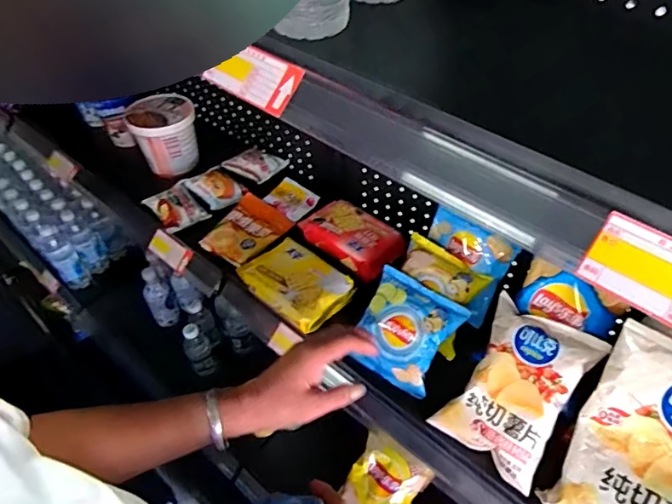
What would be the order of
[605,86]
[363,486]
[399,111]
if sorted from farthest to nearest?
[363,486]
[605,86]
[399,111]

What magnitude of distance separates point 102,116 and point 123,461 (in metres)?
0.695

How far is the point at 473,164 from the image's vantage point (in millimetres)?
291

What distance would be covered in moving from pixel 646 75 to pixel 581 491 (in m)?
0.403

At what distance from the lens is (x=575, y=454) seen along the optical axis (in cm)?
49.3

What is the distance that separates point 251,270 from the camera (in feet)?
2.273

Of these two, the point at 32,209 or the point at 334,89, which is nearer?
the point at 334,89

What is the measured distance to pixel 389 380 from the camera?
2.015ft

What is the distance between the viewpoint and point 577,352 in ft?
1.689

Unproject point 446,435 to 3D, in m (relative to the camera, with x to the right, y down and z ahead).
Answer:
(0.130, 0.214, 0.561)

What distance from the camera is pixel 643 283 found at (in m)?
0.233

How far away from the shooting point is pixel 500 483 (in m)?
0.539

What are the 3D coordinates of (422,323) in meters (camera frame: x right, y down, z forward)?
(0.108, 0.089, 0.595)

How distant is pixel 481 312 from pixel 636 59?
1.196 feet

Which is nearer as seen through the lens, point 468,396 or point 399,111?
point 399,111

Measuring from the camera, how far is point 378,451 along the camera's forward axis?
99.2 centimetres

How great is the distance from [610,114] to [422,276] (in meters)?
0.294

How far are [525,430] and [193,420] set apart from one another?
0.336m

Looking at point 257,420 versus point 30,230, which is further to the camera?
point 30,230

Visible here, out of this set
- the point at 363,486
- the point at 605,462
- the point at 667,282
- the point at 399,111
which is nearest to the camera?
the point at 667,282

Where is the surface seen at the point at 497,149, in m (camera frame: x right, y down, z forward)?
(0.095, -0.060, 0.281)

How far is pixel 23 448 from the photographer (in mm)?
306

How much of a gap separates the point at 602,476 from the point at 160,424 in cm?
43.5
